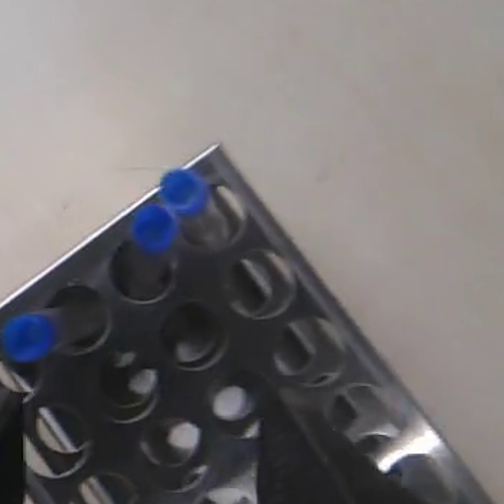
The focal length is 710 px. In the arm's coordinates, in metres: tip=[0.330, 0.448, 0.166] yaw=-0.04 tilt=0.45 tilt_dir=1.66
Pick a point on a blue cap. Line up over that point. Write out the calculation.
Blue cap: pixel (28, 334)
Where the gripper would land: (157, 383)
Error right in the image ≈ -0.034 m
Error up in the image ≈ 0.016 m
Image right, in the arm's axes = (cos(yaw), sin(yaw)) = (cos(-0.04), sin(-0.04)) = (0.999, -0.040)
Image up, in the arm's axes = (-sin(yaw), cos(yaw)) = (0.040, 0.999)
Move = error right × image right + error up × image up = -0.034 × (0.999, -0.040) + 0.016 × (0.040, 0.999) = (-0.033, 0.017) m
New position = tip + move = (0.330, 0.448) + (-0.033, 0.017) = (0.297, 0.465) m
Distance to move = √((-0.033)² + 0.017²) = 0.037 m
Lined up to begin with (within 0.02 m)? 0.037 ≥ 0.02, so no
